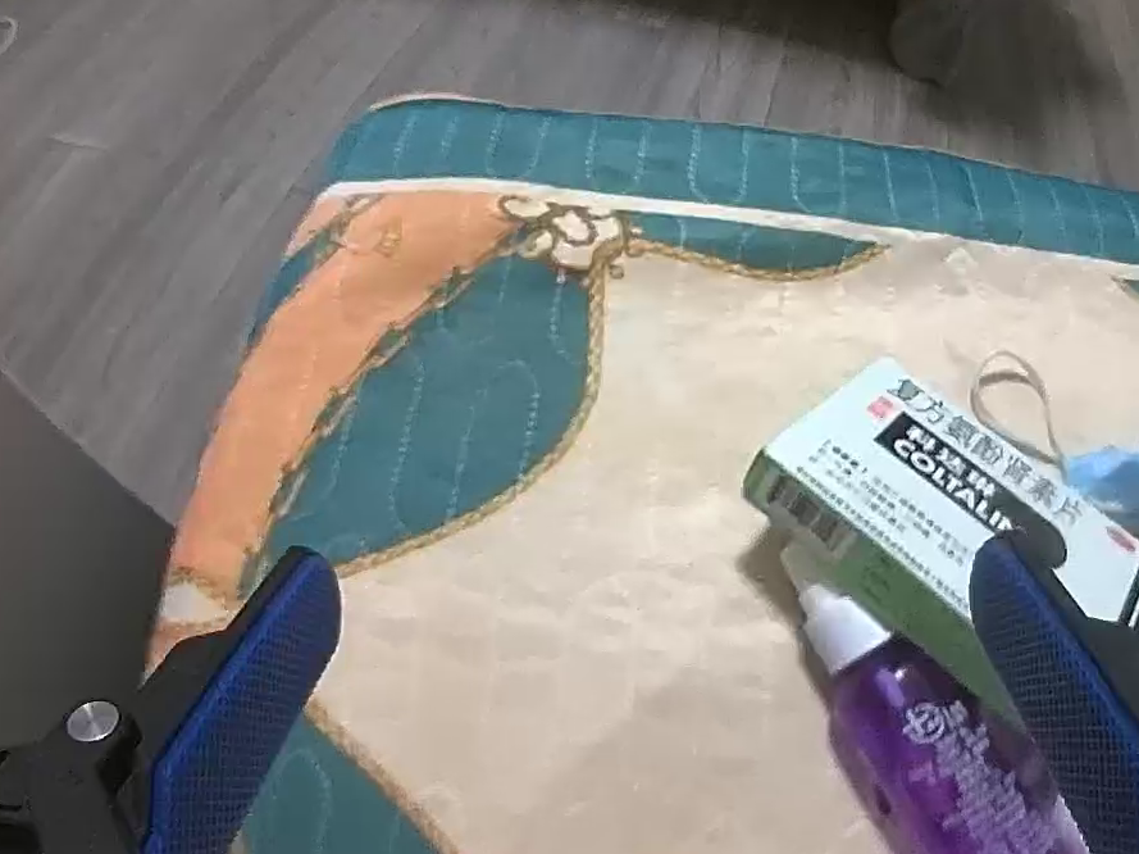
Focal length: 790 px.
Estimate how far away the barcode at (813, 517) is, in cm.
20.0
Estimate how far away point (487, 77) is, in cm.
68.3
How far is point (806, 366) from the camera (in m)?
0.26
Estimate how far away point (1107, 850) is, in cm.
6.1
